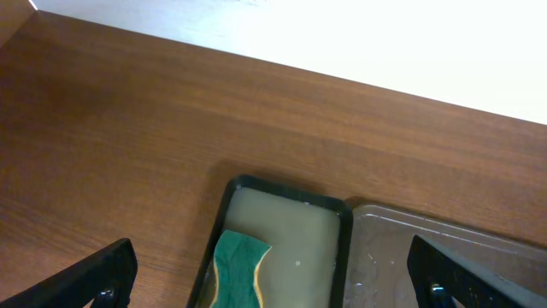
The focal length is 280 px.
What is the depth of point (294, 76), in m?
0.562
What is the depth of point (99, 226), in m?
0.395
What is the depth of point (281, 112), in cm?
51.9
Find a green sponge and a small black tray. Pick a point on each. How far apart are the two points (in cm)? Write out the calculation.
Green sponge: at (240, 251), depth ≈ 37.1 cm
Small black tray: at (244, 180), depth ≈ 43.2 cm
Gap in the image plane ≈ 8.8 cm
Depth gap = 43.2 − 37.1 = 6.1 cm
Straight-line distance = √(gap in the image plane² + depth gap²) = √(8.8² + 6.1²) = 10.7 cm
